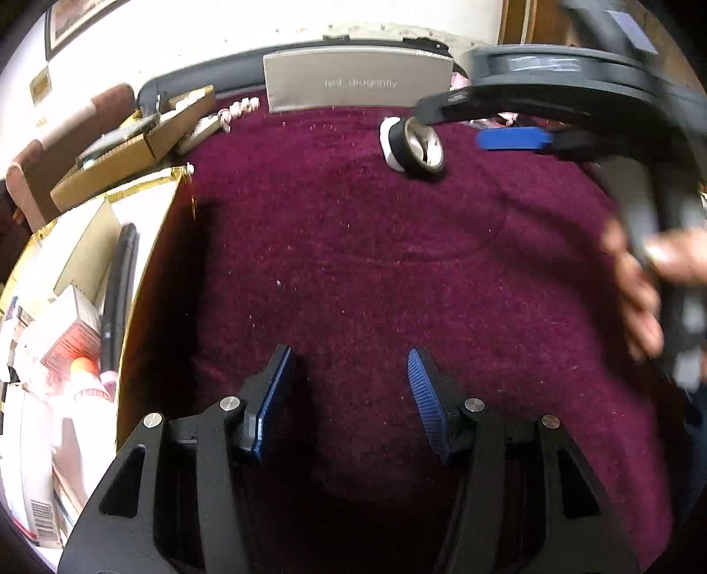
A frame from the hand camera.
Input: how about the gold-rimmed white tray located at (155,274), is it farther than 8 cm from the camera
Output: yes
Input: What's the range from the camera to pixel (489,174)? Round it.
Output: 25 cm
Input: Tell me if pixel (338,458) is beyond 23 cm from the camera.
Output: no
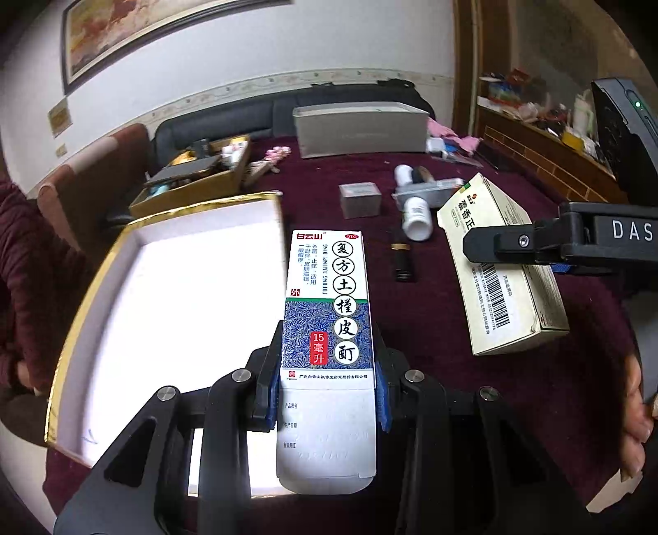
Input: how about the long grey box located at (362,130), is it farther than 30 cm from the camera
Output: yes
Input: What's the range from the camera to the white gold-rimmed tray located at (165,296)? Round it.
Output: 23 cm
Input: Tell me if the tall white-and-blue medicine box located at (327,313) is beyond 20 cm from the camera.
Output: no
